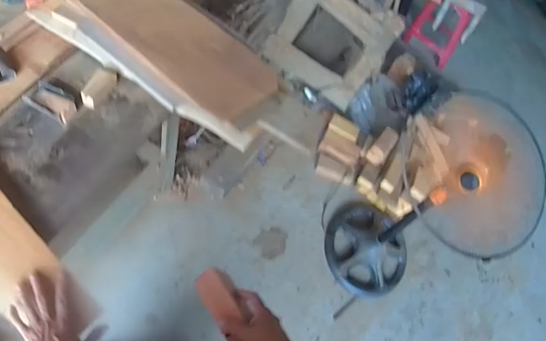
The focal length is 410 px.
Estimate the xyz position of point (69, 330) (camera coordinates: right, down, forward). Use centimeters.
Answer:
(-28.3, 23.6, 50.0)

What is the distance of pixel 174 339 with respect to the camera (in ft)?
3.960

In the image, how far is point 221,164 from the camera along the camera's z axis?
1565 millimetres

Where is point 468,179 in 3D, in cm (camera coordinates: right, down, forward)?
(49.6, 2.0, 92.8)

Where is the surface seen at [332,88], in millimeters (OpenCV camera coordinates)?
(294, -381, 1892)

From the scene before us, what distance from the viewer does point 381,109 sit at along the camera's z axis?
2.018 metres

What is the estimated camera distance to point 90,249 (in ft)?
4.000

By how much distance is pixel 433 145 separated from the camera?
6.225ft

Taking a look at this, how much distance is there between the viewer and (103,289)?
120.4cm

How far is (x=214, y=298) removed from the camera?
62.0cm

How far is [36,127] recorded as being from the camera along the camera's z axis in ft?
2.228

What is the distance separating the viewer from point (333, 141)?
5.651ft
